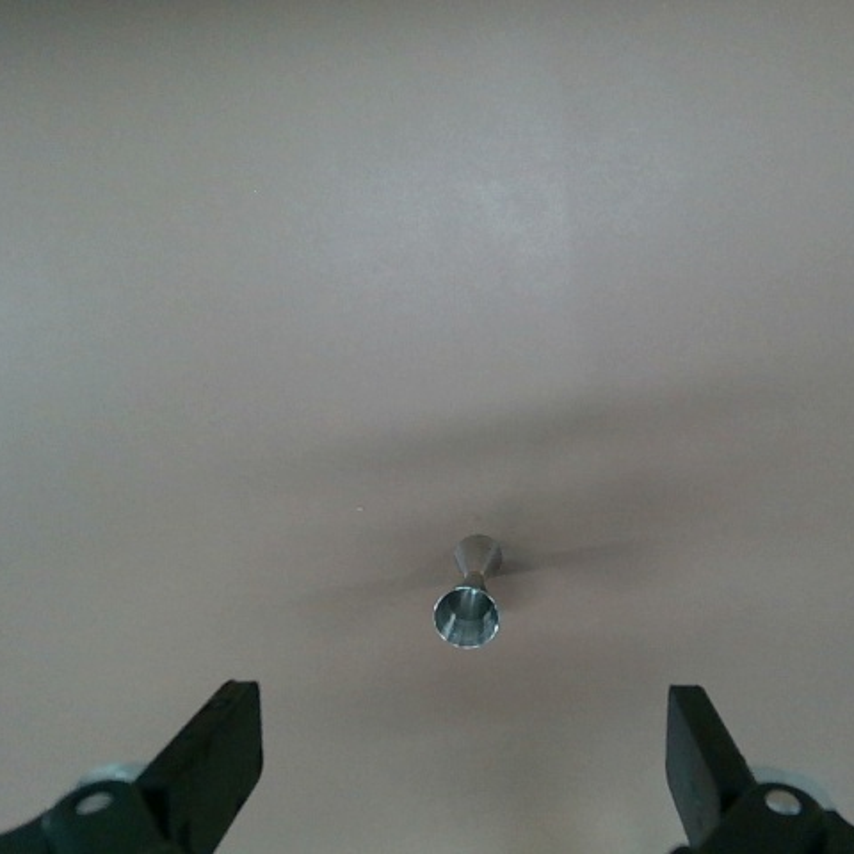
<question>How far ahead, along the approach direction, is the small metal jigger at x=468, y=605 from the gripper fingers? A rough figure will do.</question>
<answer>36 centimeters</answer>
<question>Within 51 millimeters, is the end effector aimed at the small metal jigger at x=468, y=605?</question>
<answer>Nope</answer>
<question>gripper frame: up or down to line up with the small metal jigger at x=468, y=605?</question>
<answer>Down</answer>
